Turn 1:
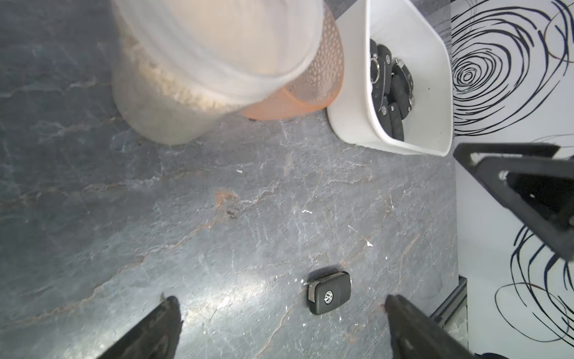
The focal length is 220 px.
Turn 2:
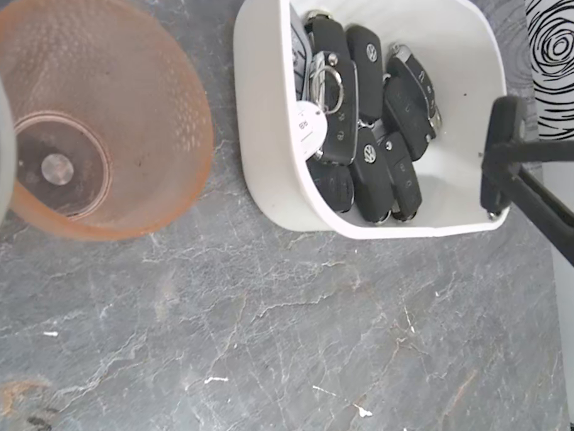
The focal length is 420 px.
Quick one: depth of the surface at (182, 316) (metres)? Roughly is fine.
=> 0.22 meters
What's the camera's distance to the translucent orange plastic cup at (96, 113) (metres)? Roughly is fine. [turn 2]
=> 0.19 meters
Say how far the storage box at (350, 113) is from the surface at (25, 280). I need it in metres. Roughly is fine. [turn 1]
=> 0.26 meters
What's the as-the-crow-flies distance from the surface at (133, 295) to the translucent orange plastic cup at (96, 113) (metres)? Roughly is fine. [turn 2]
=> 0.08 meters
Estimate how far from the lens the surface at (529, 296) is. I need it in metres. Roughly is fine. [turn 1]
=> 0.52 meters
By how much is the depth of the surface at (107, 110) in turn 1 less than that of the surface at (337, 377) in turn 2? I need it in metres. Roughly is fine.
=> 0.16 meters
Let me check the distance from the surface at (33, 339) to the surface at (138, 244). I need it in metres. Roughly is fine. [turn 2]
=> 0.06 meters
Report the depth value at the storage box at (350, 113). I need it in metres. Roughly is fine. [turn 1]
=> 0.23 meters
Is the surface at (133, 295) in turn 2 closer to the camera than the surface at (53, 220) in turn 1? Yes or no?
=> no
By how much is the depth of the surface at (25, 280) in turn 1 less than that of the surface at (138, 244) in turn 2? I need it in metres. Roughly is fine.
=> 0.10 meters
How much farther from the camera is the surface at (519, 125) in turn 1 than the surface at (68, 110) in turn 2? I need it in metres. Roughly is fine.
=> 0.34 meters
